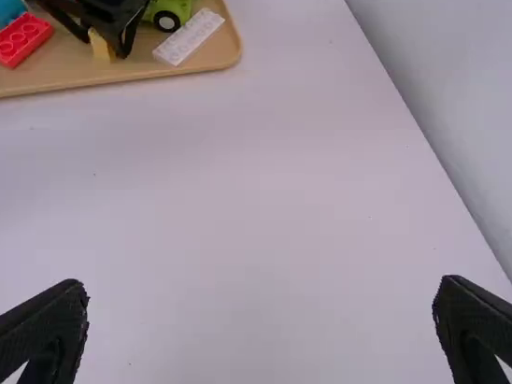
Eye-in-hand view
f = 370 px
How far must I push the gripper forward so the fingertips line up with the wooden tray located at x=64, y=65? 304 mm
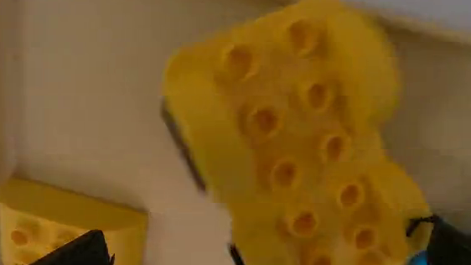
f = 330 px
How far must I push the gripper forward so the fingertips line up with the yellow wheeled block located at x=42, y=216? 28 mm
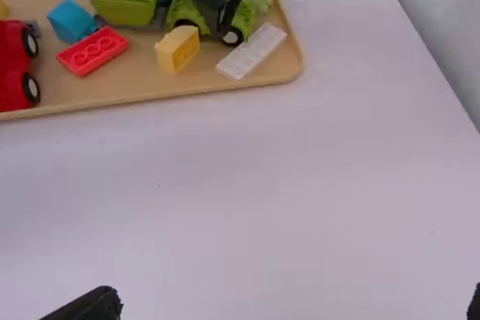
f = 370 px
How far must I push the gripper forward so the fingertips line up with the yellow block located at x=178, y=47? 320 mm
